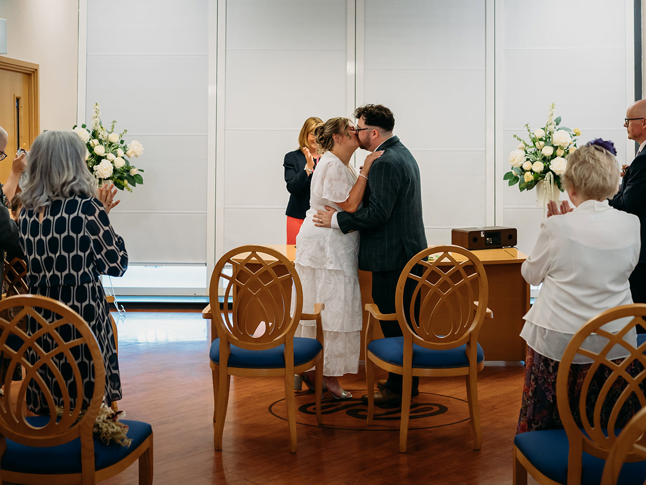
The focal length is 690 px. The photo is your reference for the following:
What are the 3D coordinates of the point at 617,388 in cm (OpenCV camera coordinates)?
(100, 49, 228)

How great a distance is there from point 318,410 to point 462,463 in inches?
32.9

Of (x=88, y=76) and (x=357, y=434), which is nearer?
(x=357, y=434)

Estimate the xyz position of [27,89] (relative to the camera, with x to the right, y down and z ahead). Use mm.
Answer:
(-2547, -1319, 6052)

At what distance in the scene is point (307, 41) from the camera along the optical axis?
22.1 feet

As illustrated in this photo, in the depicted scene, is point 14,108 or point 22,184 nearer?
point 22,184

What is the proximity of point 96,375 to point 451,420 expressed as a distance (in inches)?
85.7

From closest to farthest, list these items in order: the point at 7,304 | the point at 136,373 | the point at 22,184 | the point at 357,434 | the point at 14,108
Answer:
1. the point at 7,304
2. the point at 22,184
3. the point at 357,434
4. the point at 136,373
5. the point at 14,108

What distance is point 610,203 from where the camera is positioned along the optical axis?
3893 millimetres

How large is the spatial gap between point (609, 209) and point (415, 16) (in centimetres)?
485

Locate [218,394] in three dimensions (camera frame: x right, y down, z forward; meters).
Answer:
(-0.49, 0.72, 3.28)

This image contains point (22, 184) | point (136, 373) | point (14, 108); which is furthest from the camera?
point (14, 108)

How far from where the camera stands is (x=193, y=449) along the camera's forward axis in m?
3.30

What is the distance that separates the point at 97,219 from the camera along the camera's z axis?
2669 millimetres

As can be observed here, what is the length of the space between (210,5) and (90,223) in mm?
4639

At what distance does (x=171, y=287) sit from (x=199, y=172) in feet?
3.88

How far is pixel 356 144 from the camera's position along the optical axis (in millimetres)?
3798

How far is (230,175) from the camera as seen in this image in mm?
6808

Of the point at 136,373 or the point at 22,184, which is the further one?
the point at 136,373

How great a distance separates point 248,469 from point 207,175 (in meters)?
4.18

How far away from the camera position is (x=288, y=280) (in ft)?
14.3

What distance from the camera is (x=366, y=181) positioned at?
12.1ft

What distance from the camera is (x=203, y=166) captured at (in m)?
6.81
